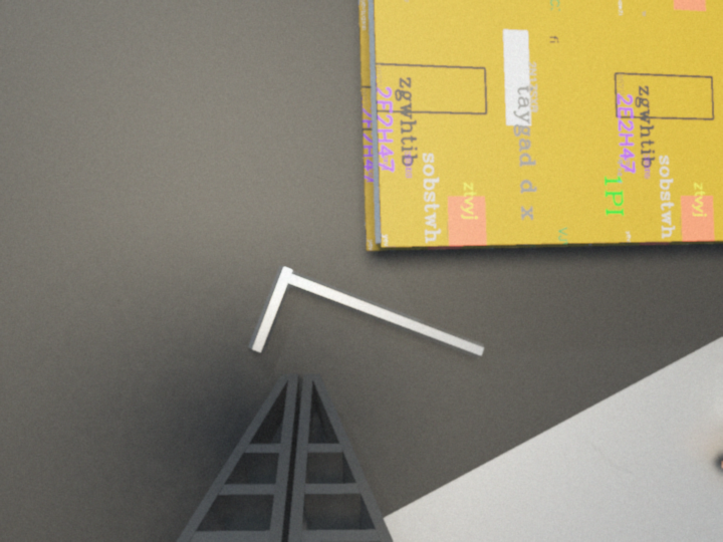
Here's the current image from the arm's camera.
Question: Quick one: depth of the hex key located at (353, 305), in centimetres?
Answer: 13.3

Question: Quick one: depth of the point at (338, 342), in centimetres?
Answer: 13.6

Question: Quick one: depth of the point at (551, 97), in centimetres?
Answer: 12.9

